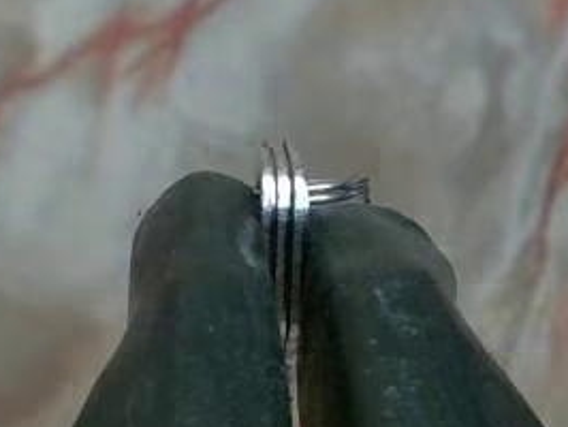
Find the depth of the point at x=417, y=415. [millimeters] 62 mm
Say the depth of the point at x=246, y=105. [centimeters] 23.4 cm
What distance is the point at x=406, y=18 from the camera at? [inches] 10.6 in
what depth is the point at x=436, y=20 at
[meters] 0.279 m
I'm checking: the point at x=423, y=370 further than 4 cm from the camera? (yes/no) Yes
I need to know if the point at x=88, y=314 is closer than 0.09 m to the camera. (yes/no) No
